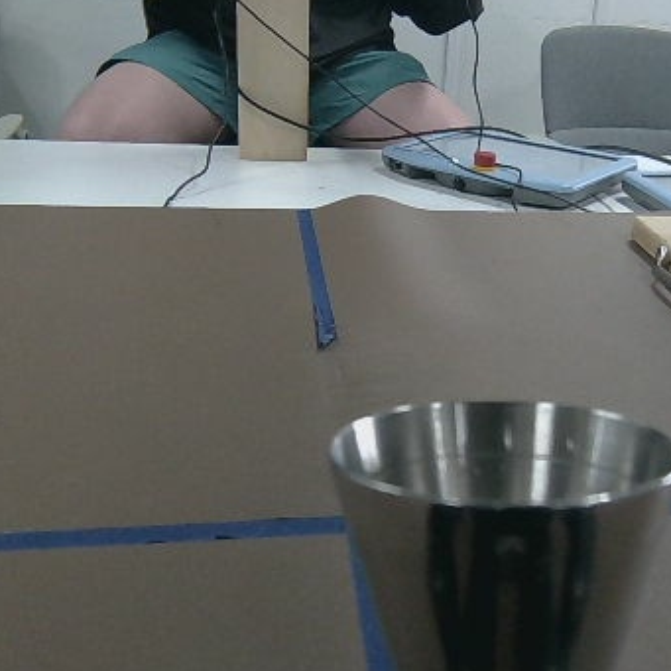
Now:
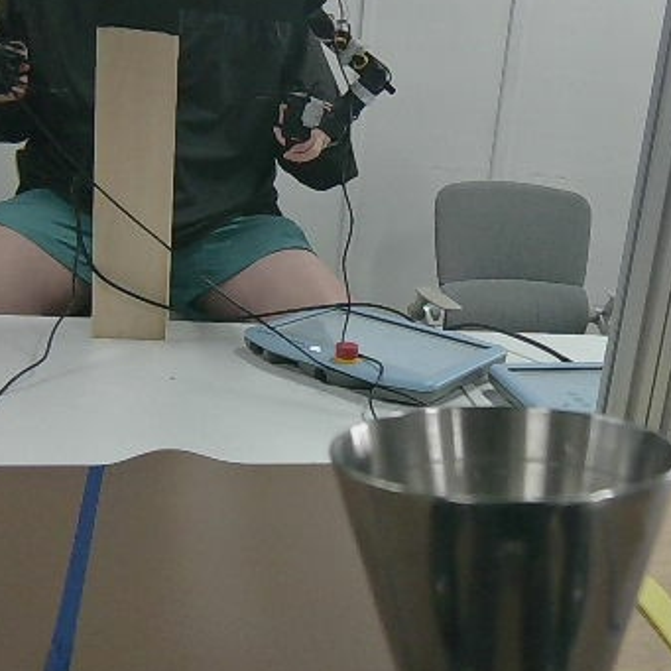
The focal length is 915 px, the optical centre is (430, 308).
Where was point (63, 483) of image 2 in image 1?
[279, 218]
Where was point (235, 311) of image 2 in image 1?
[363, 144]
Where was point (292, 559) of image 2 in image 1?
[497, 267]
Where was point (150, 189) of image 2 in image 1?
[290, 11]
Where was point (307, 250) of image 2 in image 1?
[430, 84]
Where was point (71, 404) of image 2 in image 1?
[238, 206]
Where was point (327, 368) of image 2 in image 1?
[467, 176]
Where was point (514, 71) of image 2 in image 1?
out of view
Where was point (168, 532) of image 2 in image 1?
[383, 248]
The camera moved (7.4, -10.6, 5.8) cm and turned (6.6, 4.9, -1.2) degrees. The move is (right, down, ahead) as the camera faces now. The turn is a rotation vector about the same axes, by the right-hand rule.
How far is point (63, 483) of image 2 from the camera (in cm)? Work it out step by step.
Match in image 1: (279, 218)
Lens distortion: small
Without the rotation = (279, 218) rotated by (-6.6, -4.9, 1.2) degrees = (199, 319)
Parallax in y = 319 − 483 = -164 px
Pixels from centre = 319 − 308 = 11 px
Depth = (focal length × move down − pixels from centre × move ahead) ÷ parallax = (915 × (-10.6) − 11 × 5.8) ÷ (-164) = (-9699 − 63.8) ÷ (-164) = -9762.8 ÷ (-164) = 59.5 cm
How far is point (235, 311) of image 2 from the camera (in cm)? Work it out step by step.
Match in image 1: (363, 144)
Lens distortion: small
Without the rotation = (363, 144) rotated by (-6.6, -4.9, 1.2) degrees = (287, 248)
Parallax in y = 248 − 311 = -63 px
Pixels from centre = 248 − 308 = -60 px
Depth = (focal length × move down − pixels from centre × move ahead) ÷ parallax = (915 × (-10.6) − (-60) × 5.8) ÷ (-63) = (-9699 − (-348)) ÷ (-63) = -9351 ÷ (-63) = 148.4 cm
